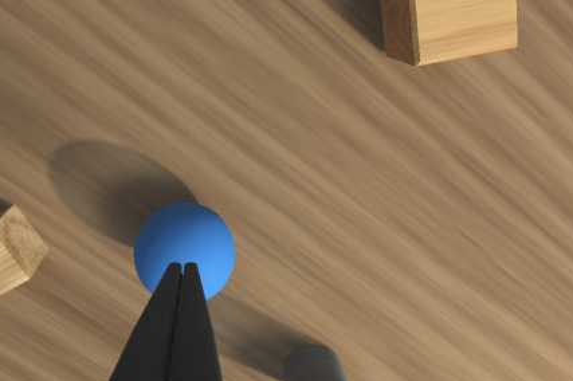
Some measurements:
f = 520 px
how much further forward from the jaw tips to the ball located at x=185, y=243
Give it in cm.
3 centimetres from the fingertips.

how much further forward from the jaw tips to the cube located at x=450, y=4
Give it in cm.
3 centimetres from the fingertips.

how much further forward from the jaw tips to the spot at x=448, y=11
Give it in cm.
3 centimetres from the fingertips.

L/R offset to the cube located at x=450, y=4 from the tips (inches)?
It comes to 3 inches to the right.

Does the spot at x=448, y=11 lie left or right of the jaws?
My answer: right.

